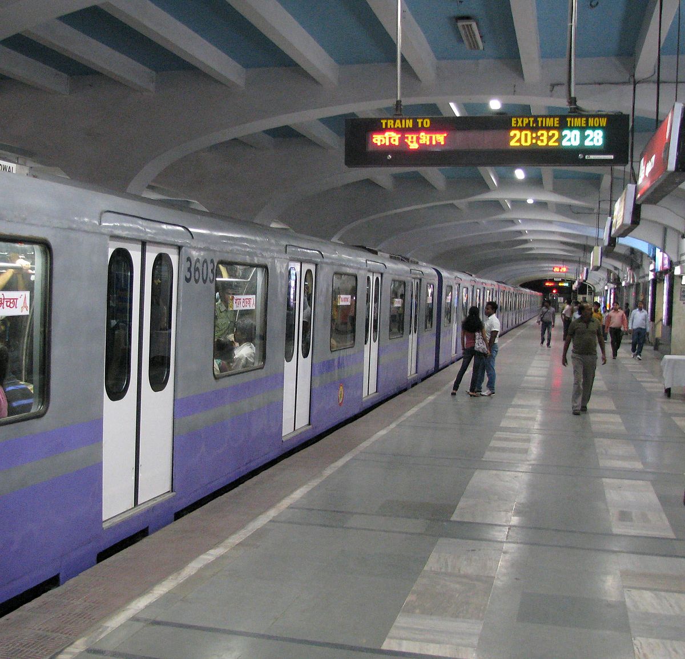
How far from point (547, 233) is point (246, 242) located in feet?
102

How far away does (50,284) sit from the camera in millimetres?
4512

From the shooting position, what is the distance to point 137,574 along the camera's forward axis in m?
4.96

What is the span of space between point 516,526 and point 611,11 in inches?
280

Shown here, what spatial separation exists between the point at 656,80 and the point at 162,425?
956cm

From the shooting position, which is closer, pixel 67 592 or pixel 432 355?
pixel 67 592

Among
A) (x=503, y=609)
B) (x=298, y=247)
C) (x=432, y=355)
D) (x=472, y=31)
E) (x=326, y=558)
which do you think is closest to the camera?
(x=503, y=609)

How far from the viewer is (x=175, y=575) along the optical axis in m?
4.87

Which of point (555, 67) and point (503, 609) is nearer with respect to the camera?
point (503, 609)

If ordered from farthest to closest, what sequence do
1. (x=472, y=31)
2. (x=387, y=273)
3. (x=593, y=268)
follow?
(x=593, y=268) > (x=387, y=273) > (x=472, y=31)

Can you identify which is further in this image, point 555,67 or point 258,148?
point 258,148

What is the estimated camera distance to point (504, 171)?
72.4 feet

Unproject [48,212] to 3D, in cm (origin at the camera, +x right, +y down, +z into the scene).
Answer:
(-167, -67, 448)

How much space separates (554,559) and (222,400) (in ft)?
9.80

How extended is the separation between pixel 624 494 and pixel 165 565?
4.36 m

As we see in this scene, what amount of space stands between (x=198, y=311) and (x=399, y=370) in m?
8.36

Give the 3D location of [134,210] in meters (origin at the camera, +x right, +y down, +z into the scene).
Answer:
(-1.43, -0.82, 5.40)

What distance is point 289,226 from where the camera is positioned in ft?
87.4

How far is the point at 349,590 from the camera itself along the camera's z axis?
4742mm

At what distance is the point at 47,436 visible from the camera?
450cm

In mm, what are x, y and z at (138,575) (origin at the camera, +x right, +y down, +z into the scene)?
(-1281, 1552, 4949)

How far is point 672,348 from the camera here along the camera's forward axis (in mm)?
24750

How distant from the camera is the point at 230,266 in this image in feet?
22.6
